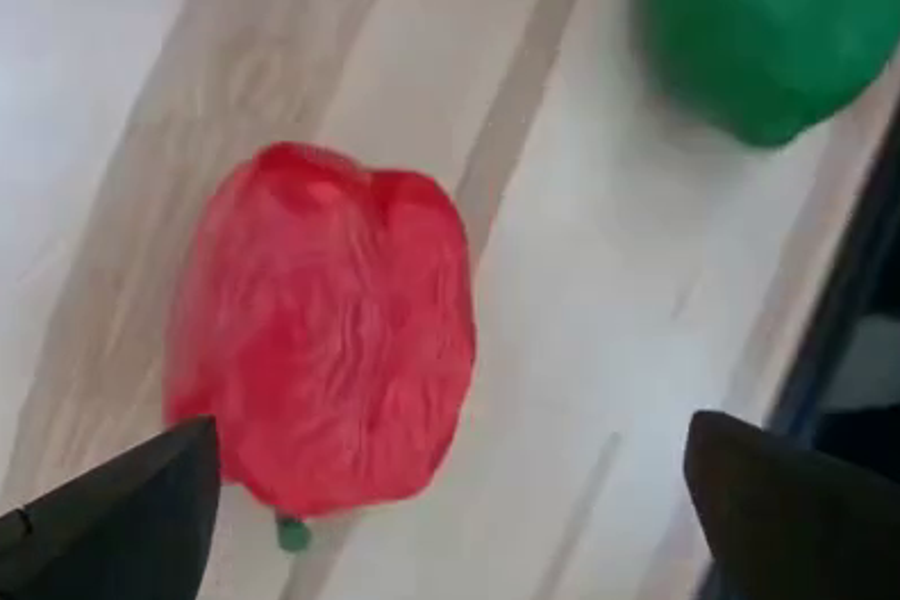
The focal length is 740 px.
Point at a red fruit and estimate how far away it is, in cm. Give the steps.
Location: (321, 328)
Opposite edges: (277, 510), (366, 171)
Apparent size = sqrt((366 - 277)**2 + (510 - 171)**2) = 350 px
Physical size ~ 7.6 cm
Depth = focal length * physical size / apparent size = 740 * 7.6 / 350 = 16.1 cm
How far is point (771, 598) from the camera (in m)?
0.086
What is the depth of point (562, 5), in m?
0.223
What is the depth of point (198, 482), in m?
0.096
